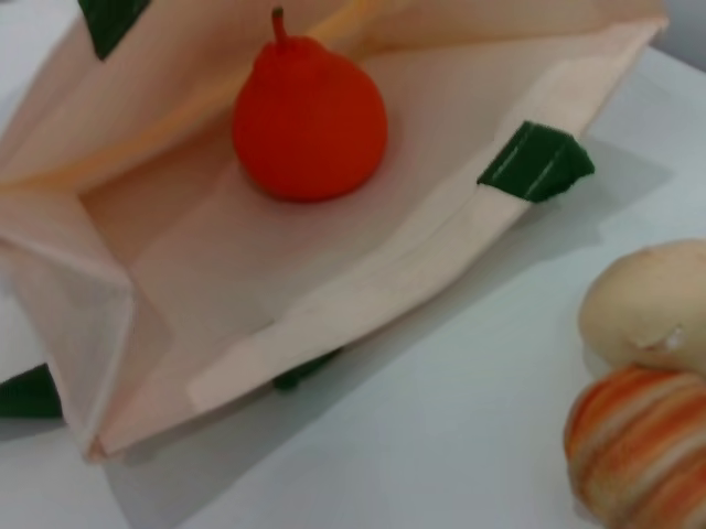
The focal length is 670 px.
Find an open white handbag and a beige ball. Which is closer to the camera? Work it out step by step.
Open white handbag: pixel (364, 265), depth ≈ 32.0 cm
Beige ball: pixel (650, 308), depth ≈ 24.3 cm
Comparison: 24.3 < 32.0
Answer: beige ball
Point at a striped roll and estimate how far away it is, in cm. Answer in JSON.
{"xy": [641, 445], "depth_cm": 21.3}
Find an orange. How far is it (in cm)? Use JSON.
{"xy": [309, 119], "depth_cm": 33.2}
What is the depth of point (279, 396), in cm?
28.4
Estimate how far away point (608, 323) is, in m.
0.253
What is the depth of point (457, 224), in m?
0.321
